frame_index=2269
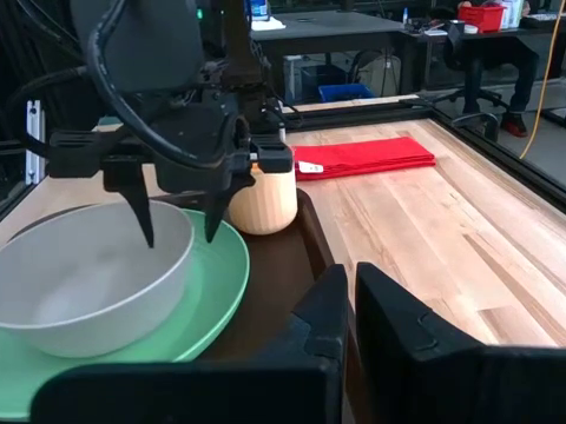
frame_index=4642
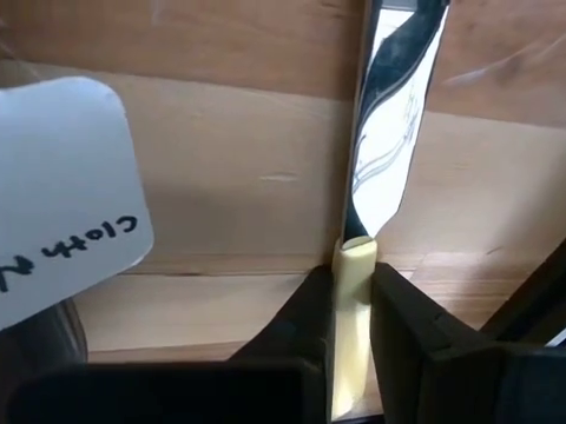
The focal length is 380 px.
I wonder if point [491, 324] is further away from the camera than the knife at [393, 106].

Yes

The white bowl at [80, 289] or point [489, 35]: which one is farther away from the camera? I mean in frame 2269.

Point [489, 35]

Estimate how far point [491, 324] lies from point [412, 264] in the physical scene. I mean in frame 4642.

~64 mm

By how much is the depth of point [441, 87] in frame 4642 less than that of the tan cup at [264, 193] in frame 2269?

348 mm

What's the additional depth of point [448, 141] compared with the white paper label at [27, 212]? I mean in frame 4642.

~29 mm

